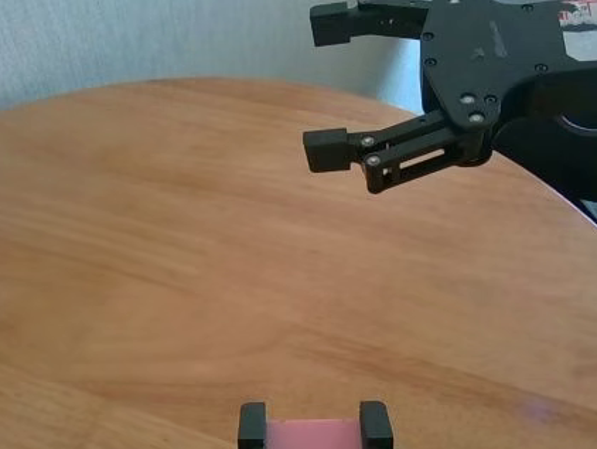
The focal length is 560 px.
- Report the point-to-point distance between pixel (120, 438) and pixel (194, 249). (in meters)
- approximately 0.126 meters
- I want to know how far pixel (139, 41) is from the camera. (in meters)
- approximately 0.589 meters
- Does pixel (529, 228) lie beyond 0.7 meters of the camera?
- no
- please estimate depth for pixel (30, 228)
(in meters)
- approximately 0.357 meters
